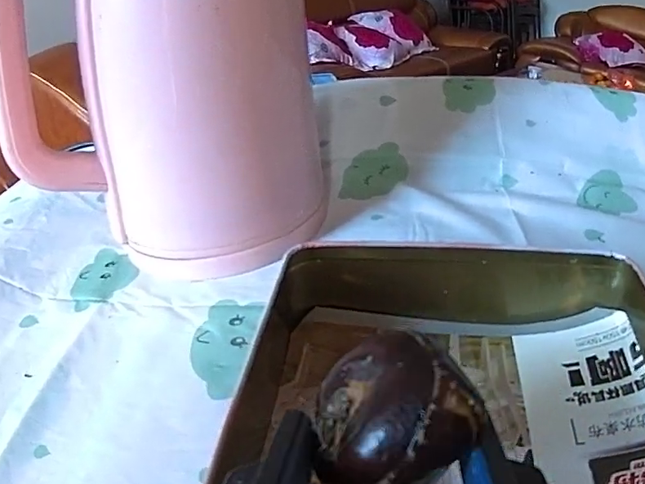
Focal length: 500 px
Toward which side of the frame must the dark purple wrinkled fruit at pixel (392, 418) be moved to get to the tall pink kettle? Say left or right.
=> left
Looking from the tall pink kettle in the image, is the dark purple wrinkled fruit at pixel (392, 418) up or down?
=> down
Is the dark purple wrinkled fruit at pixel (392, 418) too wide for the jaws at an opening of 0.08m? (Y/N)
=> N
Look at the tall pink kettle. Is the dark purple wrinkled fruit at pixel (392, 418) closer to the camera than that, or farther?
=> closer
